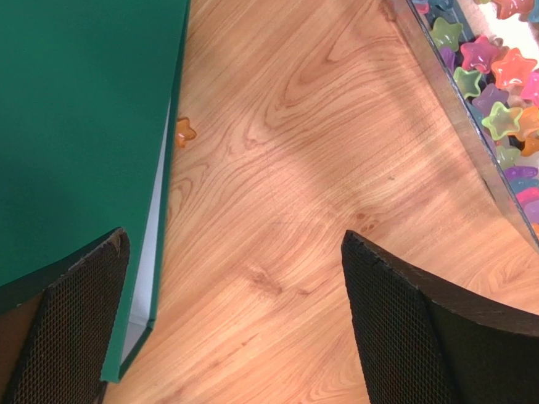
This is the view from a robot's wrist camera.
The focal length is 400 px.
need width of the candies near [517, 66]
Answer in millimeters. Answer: 20 millimeters.
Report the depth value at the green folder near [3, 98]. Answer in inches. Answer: 9.8 inches.
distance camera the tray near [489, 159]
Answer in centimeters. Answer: 22.9 centimeters.
